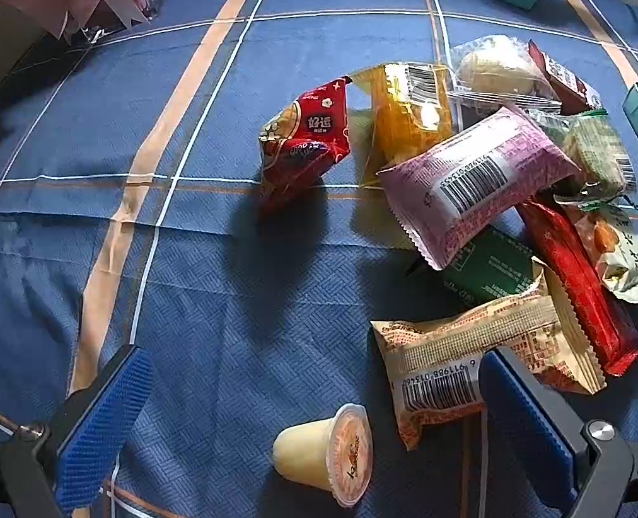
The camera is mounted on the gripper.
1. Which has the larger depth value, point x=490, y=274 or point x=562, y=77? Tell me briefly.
Farther: point x=562, y=77
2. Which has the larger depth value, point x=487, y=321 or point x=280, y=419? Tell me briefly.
Farther: point x=280, y=419
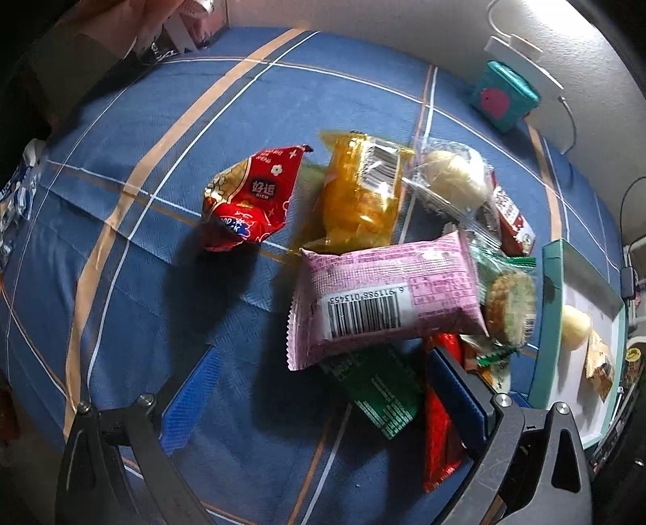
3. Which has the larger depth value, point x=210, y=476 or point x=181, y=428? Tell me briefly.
Farther: point x=210, y=476
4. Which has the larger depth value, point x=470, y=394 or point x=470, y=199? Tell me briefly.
Farther: point x=470, y=199
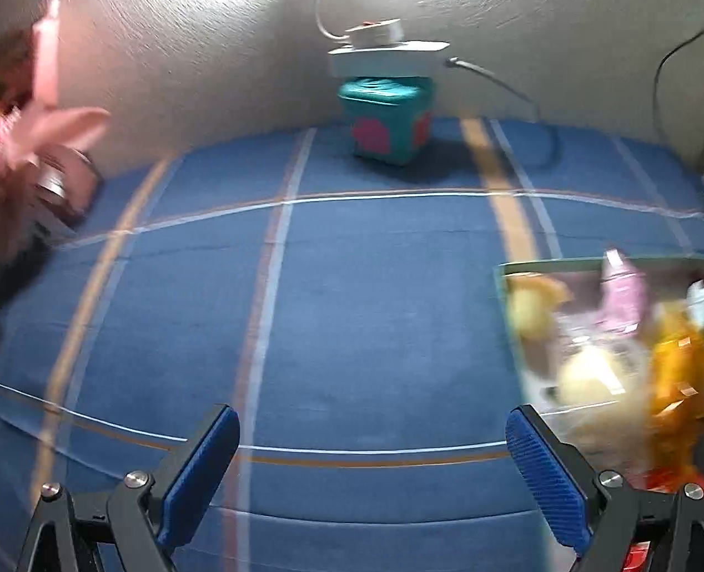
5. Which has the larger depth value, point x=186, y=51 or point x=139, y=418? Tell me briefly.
Farther: point x=186, y=51
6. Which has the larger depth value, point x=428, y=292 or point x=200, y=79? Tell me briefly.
Farther: point x=200, y=79
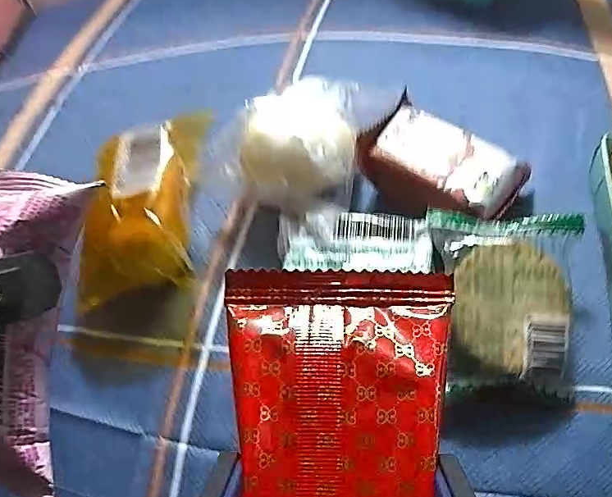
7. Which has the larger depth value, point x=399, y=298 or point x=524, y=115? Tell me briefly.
Farther: point x=524, y=115
